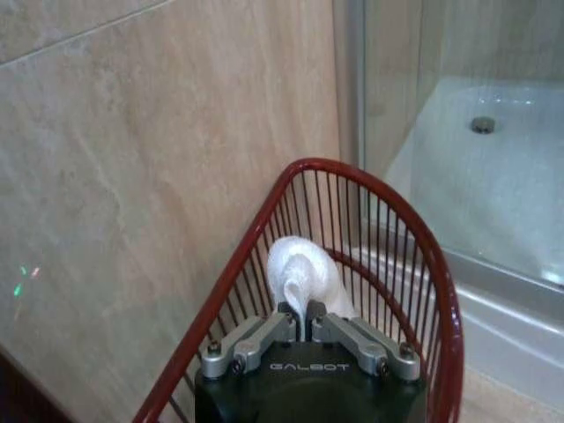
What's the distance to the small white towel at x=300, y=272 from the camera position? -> 20.4 centimeters
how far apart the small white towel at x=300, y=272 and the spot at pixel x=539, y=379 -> 55.8 centimeters
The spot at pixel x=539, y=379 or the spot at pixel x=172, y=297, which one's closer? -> The spot at pixel x=172, y=297
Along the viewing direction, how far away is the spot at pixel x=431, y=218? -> 54.8 centimeters
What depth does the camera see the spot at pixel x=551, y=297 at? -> 45.3 centimeters
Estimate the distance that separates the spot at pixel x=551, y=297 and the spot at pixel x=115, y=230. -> 60.9 centimeters
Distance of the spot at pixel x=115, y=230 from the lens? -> 24.8 centimeters
